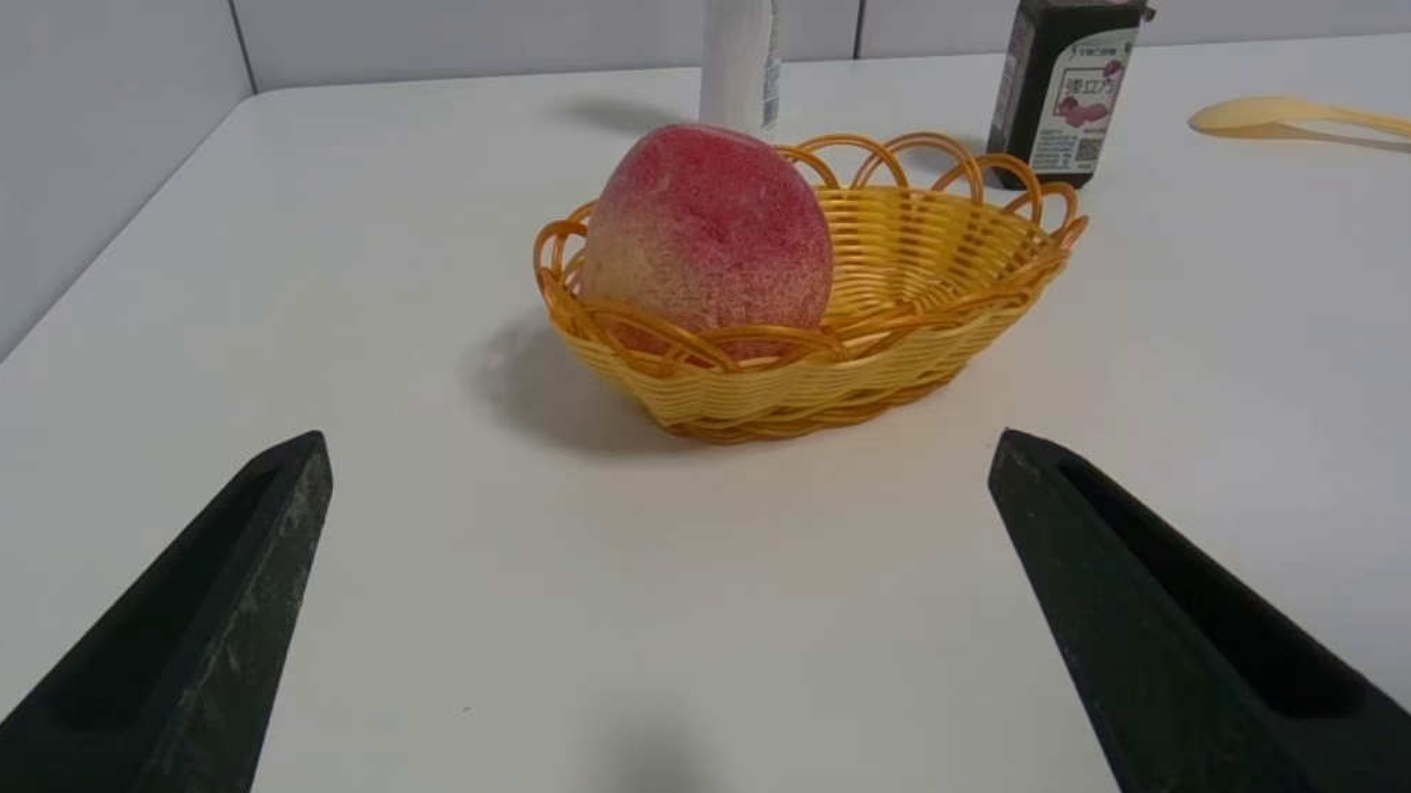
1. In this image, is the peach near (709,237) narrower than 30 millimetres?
No
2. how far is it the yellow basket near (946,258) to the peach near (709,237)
Around 126 millimetres
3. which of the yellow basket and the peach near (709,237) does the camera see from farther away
The yellow basket
